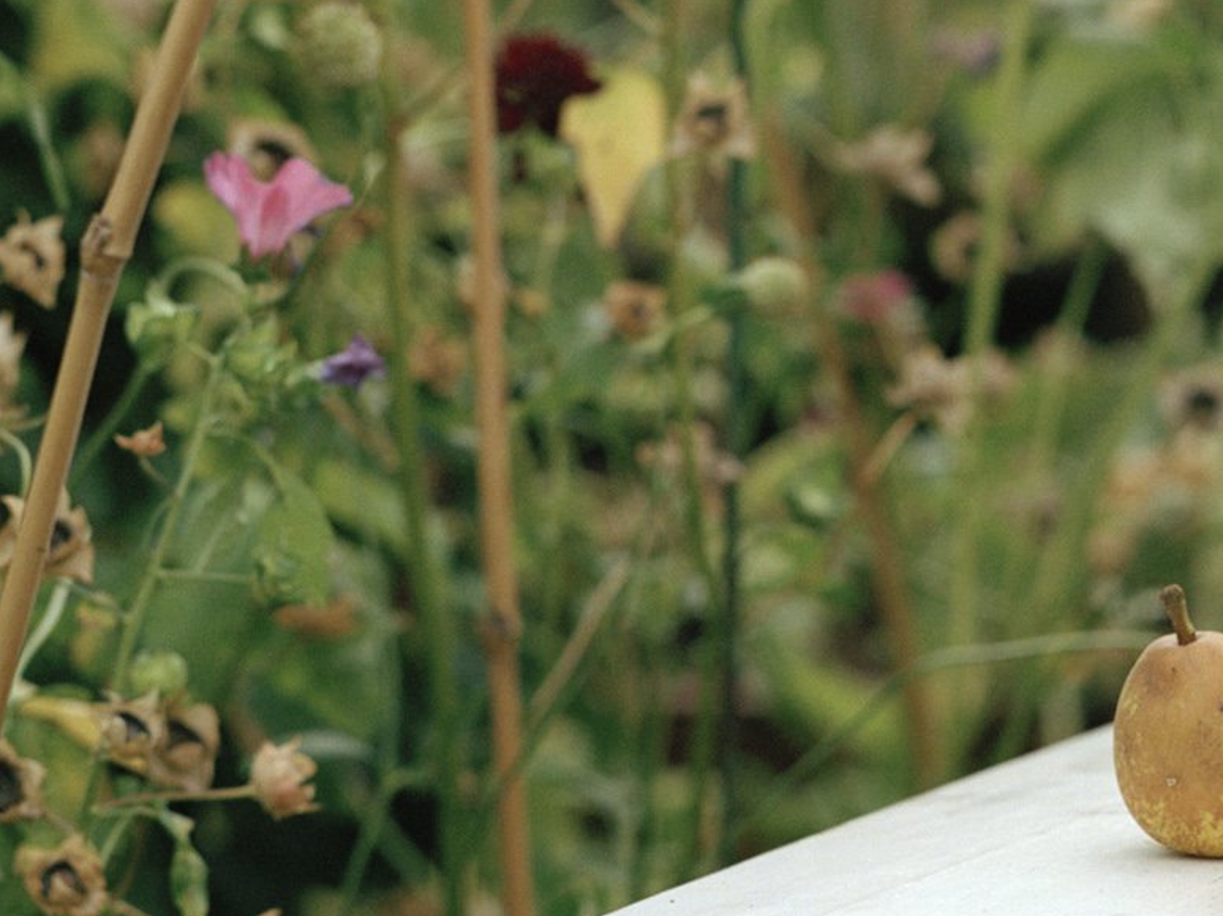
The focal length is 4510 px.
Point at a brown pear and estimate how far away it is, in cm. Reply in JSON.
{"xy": [1187, 733], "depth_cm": 116.6}
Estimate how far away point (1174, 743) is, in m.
1.17
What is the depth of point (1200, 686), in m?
1.17
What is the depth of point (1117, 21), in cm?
190.0
